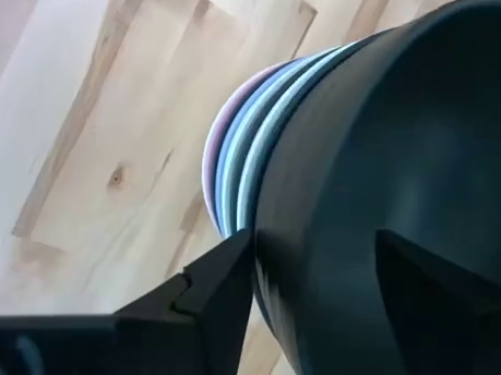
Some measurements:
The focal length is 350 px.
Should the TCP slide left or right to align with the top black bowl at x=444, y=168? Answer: right
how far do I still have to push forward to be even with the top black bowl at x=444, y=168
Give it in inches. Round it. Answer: about 3 inches
